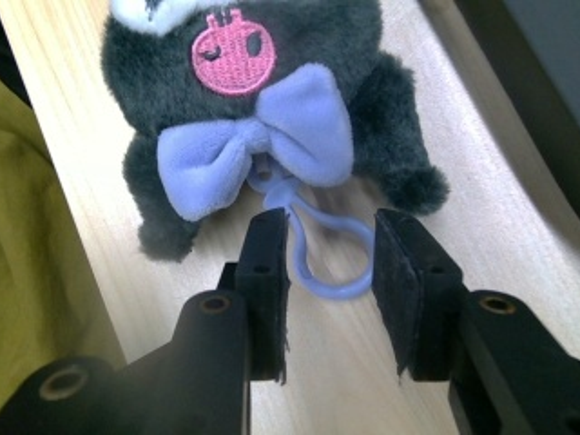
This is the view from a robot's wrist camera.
> Checking: how far is the spot at pixel column 127, row 347 from my camera right now in m? A rough figure will do.
It's about 0.15 m away.
> how far away is the spot at pixel column 292, row 347 from the camera in this shot
Report lengths in m. A rough figure will do.
The camera is 0.13 m from the spot at pixel column 292, row 347.
> Determine whether the spot at pixel column 446, row 321 or the spot at pixel column 376, row 28 is closer to the camera.
I'd say the spot at pixel column 446, row 321.
> Tell me if the spot at pixel column 392, row 111 is nearer to the camera than 0.051 m. (Y/N)
N
> Distance between the spot at pixel column 376, row 28 and the spot at pixel column 392, row 111 please
Report lengths in m. A rough figure will do.
0.02 m
> How far are the spot at pixel column 312, row 109 and the spot at pixel column 292, row 347 from each other in m? A rough figure will do.
It comes to 0.08 m.
> How far away does the spot at pixel column 577, row 19 sit from the point where this was shot in m? A rough figure will do.
0.11 m.
> What's the camera depth reading for the spot at pixel column 312, row 109 in m? A rough figure will do.
Depth: 0.09 m.
